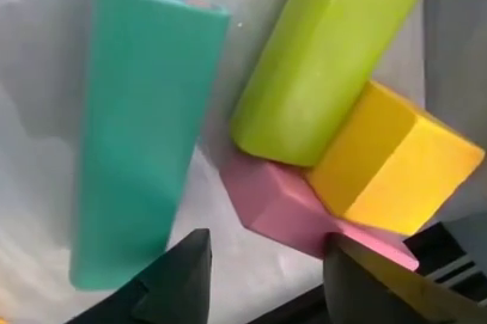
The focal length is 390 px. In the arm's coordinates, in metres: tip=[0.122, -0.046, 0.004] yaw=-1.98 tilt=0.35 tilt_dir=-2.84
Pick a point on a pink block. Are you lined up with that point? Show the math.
Pink block: pixel (282, 208)
Spot straight below the gripper: (249, 204)
Offset right in the image ≈ 0.002 m
Offset up in the image ≈ 0.015 m
Image right, in the arm's axes = (cos(yaw), sin(yaw)) = (cos(-1.98), sin(-1.98)) = (-0.398, -0.917)
Image up, in the arm's axes = (-sin(yaw), cos(yaw)) = (0.917, -0.398)
Move = offset right × image right + offset up × image up = 0.002 × (-0.398, -0.917) + 0.015 × (0.917, -0.398) = (0.013, -0.008) m
Goal = tip + move = (0.122, -0.046) + (0.013, -0.008) = (0.135, -0.054) m
Distance to move = √(0.013² + (-0.008)²) = 0.015 m
Lined up (within 0.02 m)? 0.015 < 0.02, so yes
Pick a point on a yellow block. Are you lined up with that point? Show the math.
Yellow block: pixel (390, 160)
Spot straight below the gripper: (249, 204)
Offset right in the image ≈ 0.027 m
Offset up in the image ≈ 0.028 m
Image right, in the arm's axes = (cos(yaw), sin(yaw)) = (cos(-1.98), sin(-1.98)) = (-0.398, -0.917)
Image up, in the arm's axes = (-sin(yaw), cos(yaw)) = (0.917, -0.398)
Move = offset right × image right + offset up × image up = 0.027 × (-0.398, -0.917) + 0.028 × (0.917, -0.398) = (0.015, -0.036) m
Goal = tip + move = (0.122, -0.046) + (0.015, -0.036) = (0.137, -0.082) m
Distance to move = √(0.015² + (-0.036)²) = 0.039 m
Lined up (within 0.02 m)? 0.039 ≥ 0.02, so no
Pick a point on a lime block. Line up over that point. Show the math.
Lime block: pixel (326, 61)
Spot straight below the gripper: (249, 204)
Offset right in the image ≈ 0.012 m
Offset up in the image ≈ 0.050 m
Image right, in the arm's axes = (cos(yaw), sin(yaw)) = (cos(-1.98), sin(-1.98)) = (-0.398, -0.917)
Image up, in the arm's axes = (-sin(yaw), cos(yaw)) = (0.917, -0.398)
Move = offset right × image right + offset up × image up = 0.012 × (-0.398, -0.917) + 0.050 × (0.917, -0.398) = (0.041, -0.031) m
Goal = tip + move = (0.122, -0.046) + (0.041, -0.031) = (0.163, -0.077) m
Distance to move = √(0.041² + (-0.031)²) = 0.051 m
Lined up to begin with (within 0.02 m)? 0.051 ≥ 0.02, so no
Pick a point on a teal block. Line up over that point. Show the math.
Teal block: pixel (145, 132)
Spot straight below the gripper: (249, 204)
Offset right in the image ≈ -0.028 m
Offset up in the image ≈ 0.038 m
Image right, in the arm's axes = (cos(yaw), sin(yaw)) = (cos(-1.98), sin(-1.98)) = (-0.398, -0.917)
Image up, in the arm's axes = (-sin(yaw), cos(yaw)) = (0.917, -0.398)
Move = offset right × image right + offset up × image up = -0.028 × (-0.398, -0.917) + 0.038 × (0.917, -0.398) = (0.046, 0.011) m
Goal = tip + move = (0.122, -0.046) + (0.046, 0.011) = (0.168, -0.035) m
Distance to move = √(0.046² + 0.011²) = 0.047 m
Lined up to begin with (within 0.02 m)? 0.047 ≥ 0.02, so no
